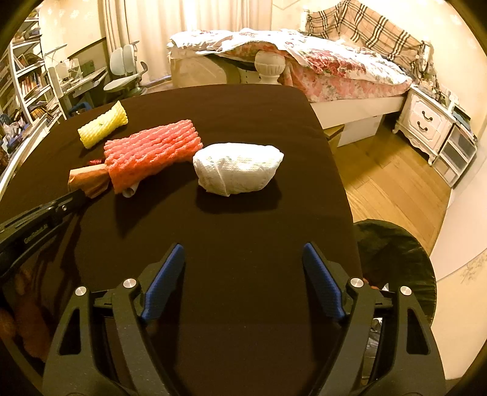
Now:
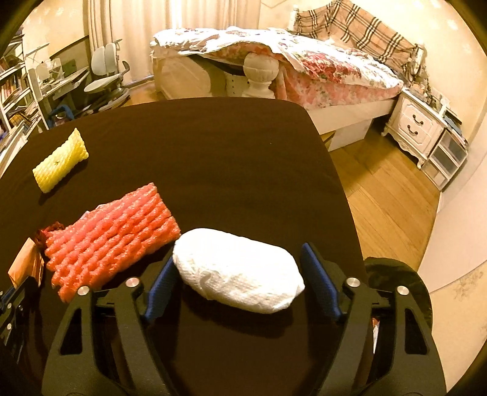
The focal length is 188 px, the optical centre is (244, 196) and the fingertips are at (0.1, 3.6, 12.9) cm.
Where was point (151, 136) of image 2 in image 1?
[180, 108]
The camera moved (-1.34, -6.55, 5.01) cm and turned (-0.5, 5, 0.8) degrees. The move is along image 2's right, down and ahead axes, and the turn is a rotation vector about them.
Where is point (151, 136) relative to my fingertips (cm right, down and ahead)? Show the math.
Match in image 1: (180, 108)
Lens distortion: too large to triangulate
Depth ≈ 19.7 cm
Right of the camera ≈ -11.1 cm
Down from the camera ≈ -7.2 cm
From the fingertips = (right, down, depth) - fingertips = (-11.1, -7.2, 19.7) - (0.1, 3.6, 12.9) = (-11.2, -10.8, 6.8) cm
Between the fingers? no
